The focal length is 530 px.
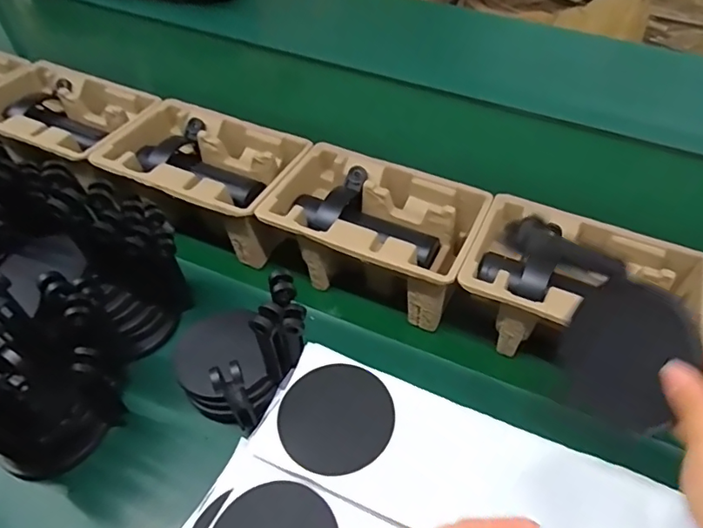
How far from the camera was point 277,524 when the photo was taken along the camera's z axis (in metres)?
0.396

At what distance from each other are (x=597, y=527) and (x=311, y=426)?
0.749ft

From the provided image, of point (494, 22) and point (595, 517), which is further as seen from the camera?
point (494, 22)

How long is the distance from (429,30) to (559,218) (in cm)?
123.4

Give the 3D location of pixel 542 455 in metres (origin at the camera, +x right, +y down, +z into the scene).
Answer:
(0.152, 0.152, 0.408)

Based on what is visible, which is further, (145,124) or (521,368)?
(145,124)

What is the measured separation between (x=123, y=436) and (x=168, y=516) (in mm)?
91

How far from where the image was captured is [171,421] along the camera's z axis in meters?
0.542

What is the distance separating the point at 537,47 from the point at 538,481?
5.177ft

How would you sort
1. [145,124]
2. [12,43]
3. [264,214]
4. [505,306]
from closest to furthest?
[505,306] → [264,214] → [145,124] → [12,43]

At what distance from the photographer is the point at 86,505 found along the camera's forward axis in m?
0.490

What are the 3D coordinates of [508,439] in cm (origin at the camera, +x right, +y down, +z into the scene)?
(12.8, 14.3, 42.0)

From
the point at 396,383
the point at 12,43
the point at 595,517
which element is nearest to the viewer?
the point at 595,517

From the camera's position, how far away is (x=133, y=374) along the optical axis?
1.816 ft

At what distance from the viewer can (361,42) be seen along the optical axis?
5.168 feet

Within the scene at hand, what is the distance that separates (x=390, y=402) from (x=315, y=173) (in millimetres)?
308

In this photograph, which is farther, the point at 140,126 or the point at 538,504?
the point at 140,126

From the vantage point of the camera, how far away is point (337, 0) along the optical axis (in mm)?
1463

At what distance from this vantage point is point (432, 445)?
424mm

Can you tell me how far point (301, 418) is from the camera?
1.452 feet

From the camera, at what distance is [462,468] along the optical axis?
0.416 metres

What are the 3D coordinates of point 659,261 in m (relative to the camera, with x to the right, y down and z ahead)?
(0.318, -0.002, 0.523)

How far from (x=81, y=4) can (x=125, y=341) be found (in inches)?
36.79
